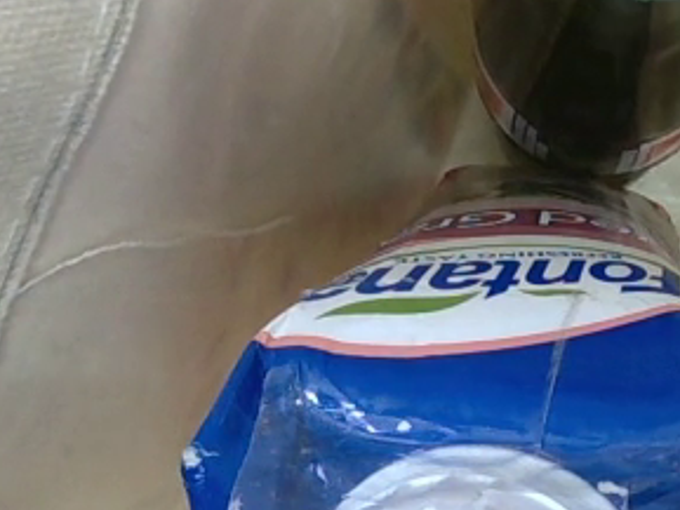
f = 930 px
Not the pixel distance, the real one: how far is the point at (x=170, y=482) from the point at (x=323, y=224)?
approx. 6.1 cm

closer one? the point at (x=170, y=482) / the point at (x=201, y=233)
the point at (x=201, y=233)

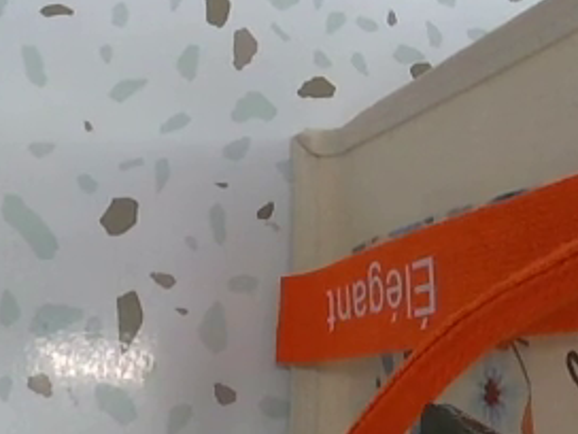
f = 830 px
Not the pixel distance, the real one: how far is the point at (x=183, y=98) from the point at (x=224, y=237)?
approx. 6.6 cm

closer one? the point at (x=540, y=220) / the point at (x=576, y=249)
the point at (x=576, y=249)

